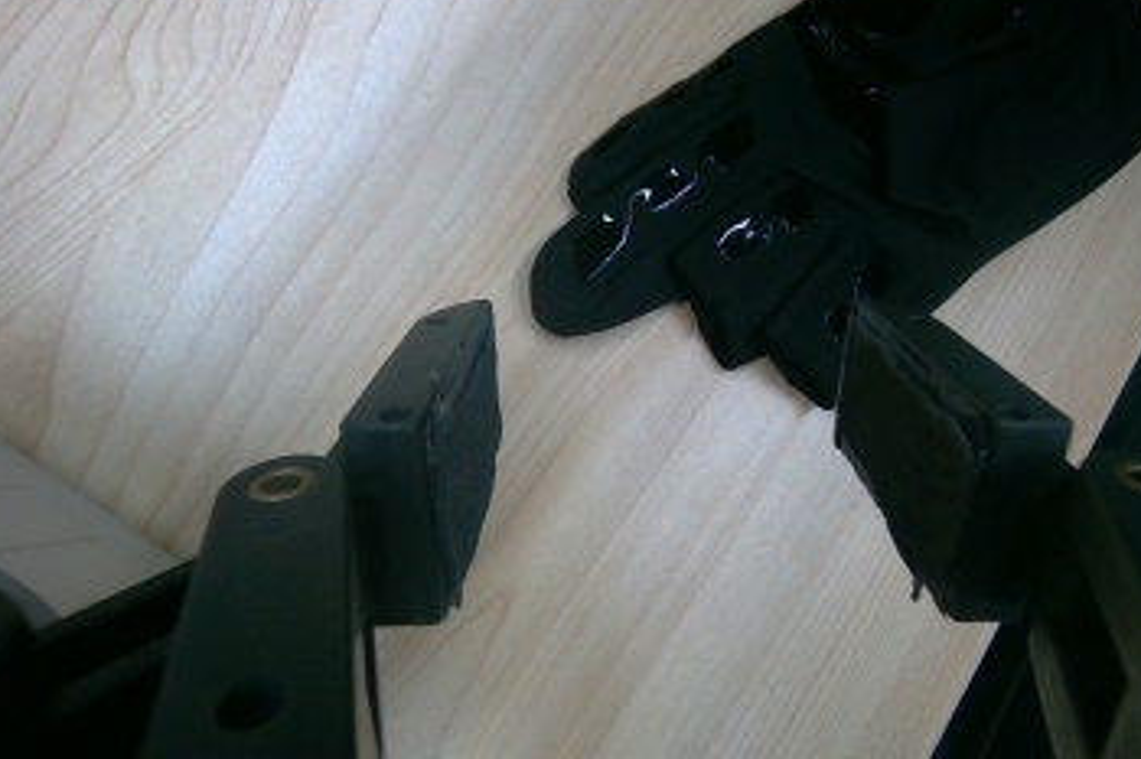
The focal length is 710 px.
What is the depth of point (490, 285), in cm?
18.9
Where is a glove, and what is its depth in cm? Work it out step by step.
Pixel: (924, 112)
Opposite edges: (744, 40), (951, 292)
Span in the image = √((951 - 744)² + (292 - 40)²) = 326 px
Physical span ≈ 9.4 cm
Distance from the camera = focal length · physical span / span in the image = 710 · 9.4 / 326 = 20.5 cm
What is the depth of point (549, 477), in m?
0.186
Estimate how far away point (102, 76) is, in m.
0.177
